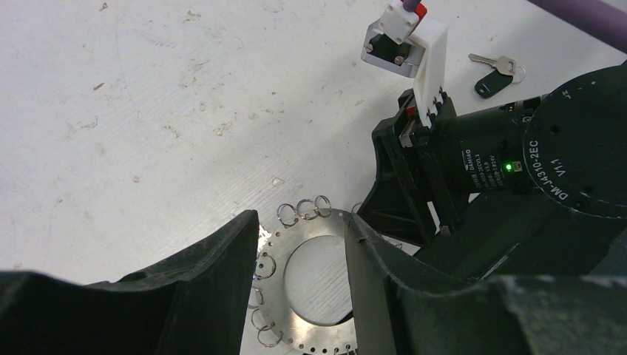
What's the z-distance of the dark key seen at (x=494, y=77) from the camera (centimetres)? I'd say 35.1 cm.
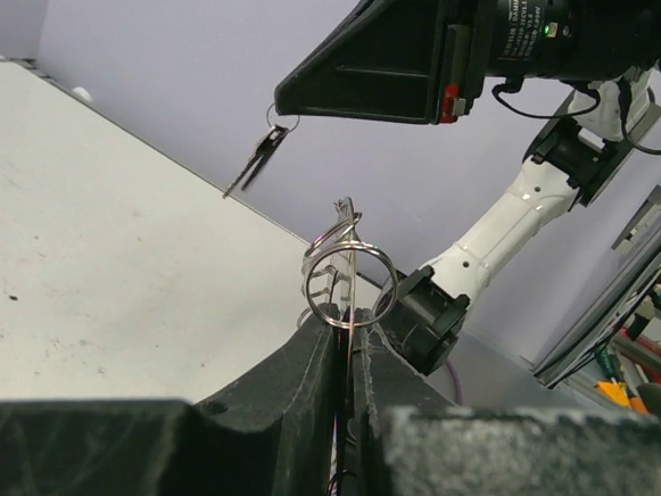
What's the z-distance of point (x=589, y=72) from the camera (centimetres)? I'd say 27.4 cm.
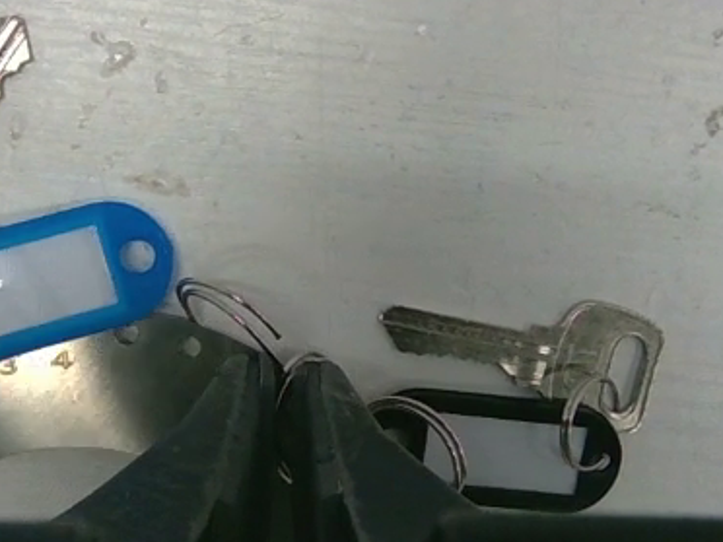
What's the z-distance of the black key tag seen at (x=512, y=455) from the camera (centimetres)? I'd say 16.3 cm.
